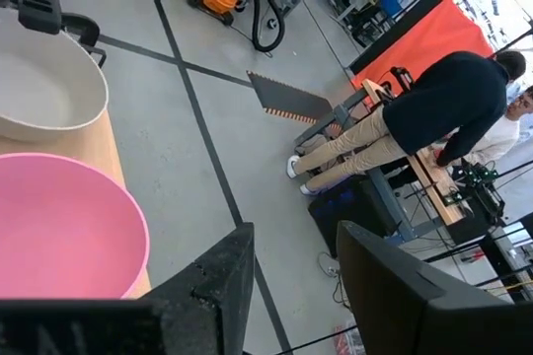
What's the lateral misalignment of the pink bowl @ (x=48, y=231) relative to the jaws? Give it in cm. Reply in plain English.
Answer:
Probably 22.9 cm left.
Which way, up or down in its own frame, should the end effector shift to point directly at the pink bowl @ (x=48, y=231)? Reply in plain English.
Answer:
Go down.
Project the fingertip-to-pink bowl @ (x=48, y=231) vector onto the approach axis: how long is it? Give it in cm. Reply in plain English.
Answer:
The pink bowl @ (x=48, y=231) is 18.3 cm ahead.
